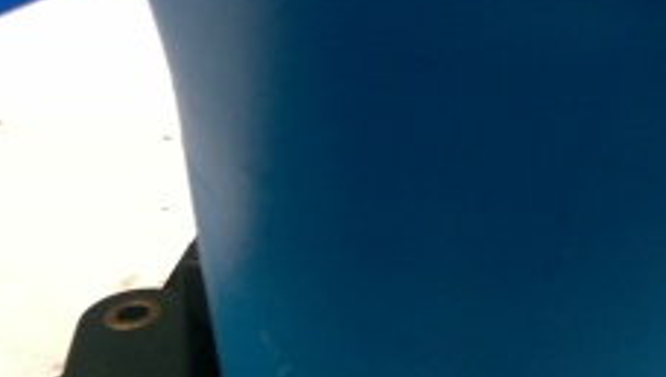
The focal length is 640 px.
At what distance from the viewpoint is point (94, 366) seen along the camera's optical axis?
0.071m

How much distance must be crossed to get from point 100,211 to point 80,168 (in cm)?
2.8

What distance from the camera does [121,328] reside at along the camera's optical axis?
0.255 ft

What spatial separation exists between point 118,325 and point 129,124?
206 mm

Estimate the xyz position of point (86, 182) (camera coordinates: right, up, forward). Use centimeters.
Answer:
(-9.2, 0.2, 24.5)

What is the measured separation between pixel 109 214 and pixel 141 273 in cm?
3.2

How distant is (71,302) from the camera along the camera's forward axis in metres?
0.204

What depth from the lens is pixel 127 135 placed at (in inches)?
10.46

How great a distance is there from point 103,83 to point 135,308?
0.773 ft

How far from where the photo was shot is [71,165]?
0.830ft

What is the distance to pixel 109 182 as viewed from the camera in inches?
9.64

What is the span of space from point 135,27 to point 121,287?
0.174 meters

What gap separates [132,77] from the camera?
29.7cm

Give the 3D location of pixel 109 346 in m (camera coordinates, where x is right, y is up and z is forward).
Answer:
(-0.025, -0.018, 0.074)

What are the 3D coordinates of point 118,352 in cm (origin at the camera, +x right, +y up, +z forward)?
(-2.4, -1.8, 7.3)

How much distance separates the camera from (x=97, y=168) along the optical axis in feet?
0.822

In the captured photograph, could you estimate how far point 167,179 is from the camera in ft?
0.804
